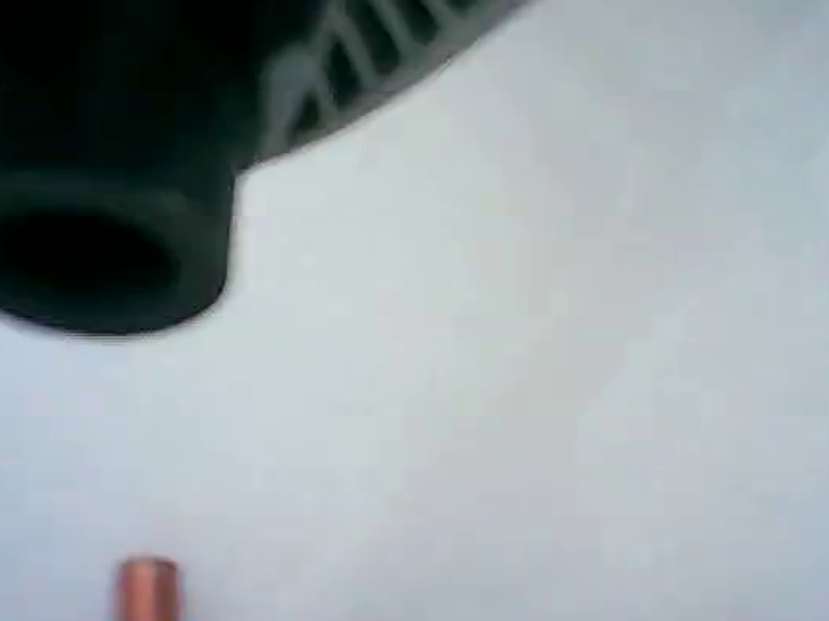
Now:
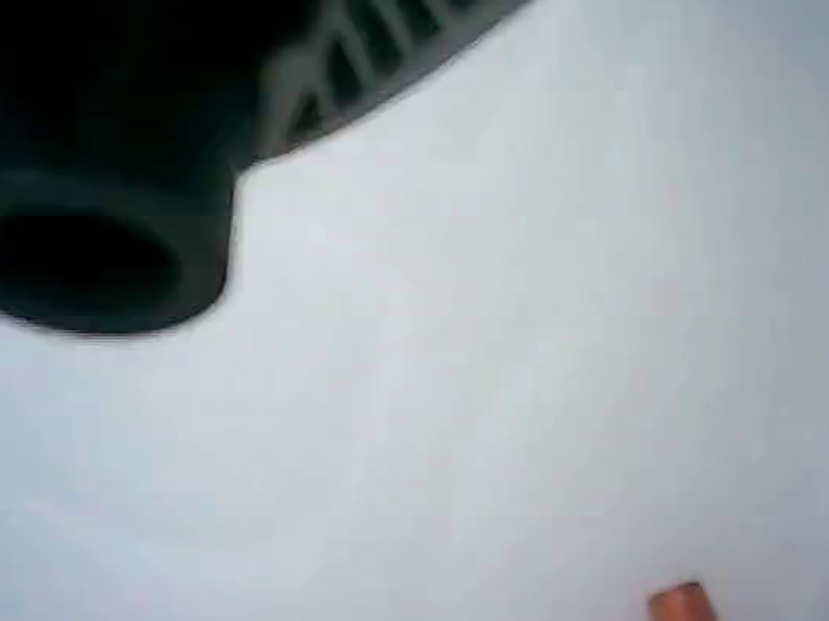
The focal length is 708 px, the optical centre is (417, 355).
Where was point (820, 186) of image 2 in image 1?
out of view
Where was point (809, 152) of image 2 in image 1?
out of view
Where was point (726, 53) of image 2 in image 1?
out of view
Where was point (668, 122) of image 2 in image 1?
out of view
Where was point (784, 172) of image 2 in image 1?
out of view
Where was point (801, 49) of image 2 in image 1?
out of view
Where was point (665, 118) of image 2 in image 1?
out of view
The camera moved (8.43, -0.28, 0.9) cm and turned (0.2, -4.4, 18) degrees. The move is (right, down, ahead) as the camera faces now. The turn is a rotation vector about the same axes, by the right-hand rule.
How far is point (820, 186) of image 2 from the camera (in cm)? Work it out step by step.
Same point in image 1: out of view, so can't triangulate
Depth by eye ≈ 23.2 cm
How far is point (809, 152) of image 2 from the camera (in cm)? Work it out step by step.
Same point in image 1: out of view, so can't triangulate
Depth by eye ≈ 23.0 cm
